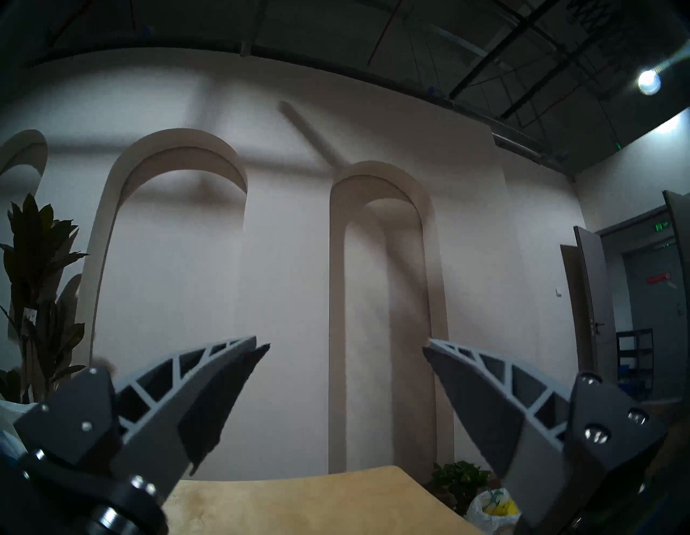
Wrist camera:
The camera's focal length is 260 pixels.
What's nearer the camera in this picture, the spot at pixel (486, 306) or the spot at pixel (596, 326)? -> the spot at pixel (486, 306)
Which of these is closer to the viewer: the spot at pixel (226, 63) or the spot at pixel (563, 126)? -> the spot at pixel (226, 63)
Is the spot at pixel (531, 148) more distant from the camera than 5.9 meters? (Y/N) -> N
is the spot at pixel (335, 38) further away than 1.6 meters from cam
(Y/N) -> Y
